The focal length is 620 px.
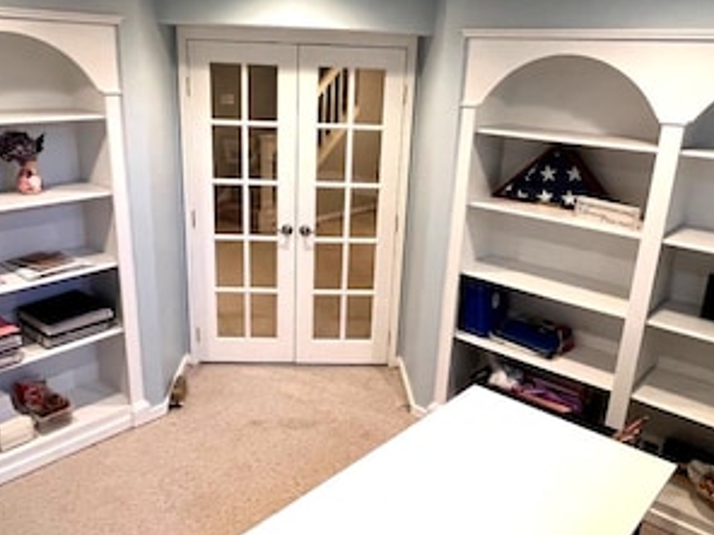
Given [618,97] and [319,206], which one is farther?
[319,206]

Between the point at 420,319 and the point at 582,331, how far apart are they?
33.4 inches

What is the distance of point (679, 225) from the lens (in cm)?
271

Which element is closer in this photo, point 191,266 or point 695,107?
point 695,107

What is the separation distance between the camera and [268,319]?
402 centimetres

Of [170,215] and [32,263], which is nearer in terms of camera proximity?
[32,263]

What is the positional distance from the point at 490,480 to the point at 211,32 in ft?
8.90

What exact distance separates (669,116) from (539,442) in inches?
53.1

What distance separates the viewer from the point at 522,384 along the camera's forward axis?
317cm

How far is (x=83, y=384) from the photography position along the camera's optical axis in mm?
3453

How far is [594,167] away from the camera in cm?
304

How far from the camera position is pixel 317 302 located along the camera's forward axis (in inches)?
157

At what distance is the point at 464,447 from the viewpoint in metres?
2.03

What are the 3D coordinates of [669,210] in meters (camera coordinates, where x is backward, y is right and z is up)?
(-2.53, 1.26, 0.23)

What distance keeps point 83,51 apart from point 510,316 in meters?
2.44

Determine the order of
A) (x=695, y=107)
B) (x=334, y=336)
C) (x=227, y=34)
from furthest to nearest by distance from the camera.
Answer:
(x=334, y=336) → (x=227, y=34) → (x=695, y=107)

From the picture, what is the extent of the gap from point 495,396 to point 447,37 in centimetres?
170

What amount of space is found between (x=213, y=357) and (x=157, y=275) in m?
0.84

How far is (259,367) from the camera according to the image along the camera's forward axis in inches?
158

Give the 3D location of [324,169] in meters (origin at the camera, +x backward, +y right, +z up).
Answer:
(-3.66, -0.20, 0.58)

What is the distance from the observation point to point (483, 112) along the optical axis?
300 centimetres

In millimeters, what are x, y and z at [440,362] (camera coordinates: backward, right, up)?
(-3315, 441, -509)

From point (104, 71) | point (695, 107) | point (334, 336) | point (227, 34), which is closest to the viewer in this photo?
point (695, 107)
